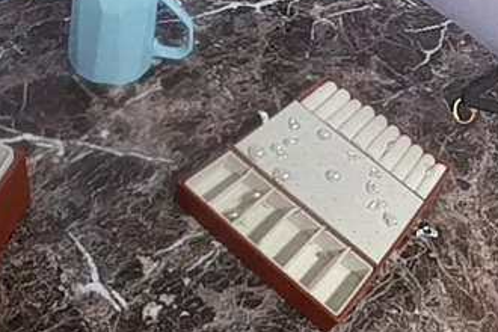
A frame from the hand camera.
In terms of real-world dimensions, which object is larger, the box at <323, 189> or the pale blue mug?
the box
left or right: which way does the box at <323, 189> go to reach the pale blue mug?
left
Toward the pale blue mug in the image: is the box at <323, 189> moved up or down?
up
